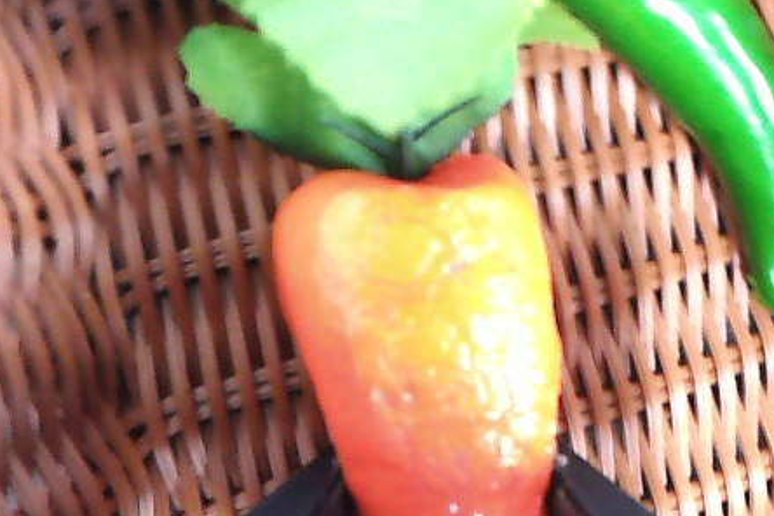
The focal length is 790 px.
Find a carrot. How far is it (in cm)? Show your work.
Position in the image: (417, 403)
Edge pixels: (338, 459), (557, 429)
Apparent size = √((557 - 338)² + (459 - 429)²) = 221 px
Physical size ≈ 3.0 cm
Distance from the camera = focal length × physical size / apparent size = 790 × 3.0 / 221 = 10.7 cm
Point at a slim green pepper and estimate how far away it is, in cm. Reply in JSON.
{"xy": [665, 39], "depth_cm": 12.8}
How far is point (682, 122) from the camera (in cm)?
14.2
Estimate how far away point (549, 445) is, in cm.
10.7
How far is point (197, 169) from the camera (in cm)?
13.6
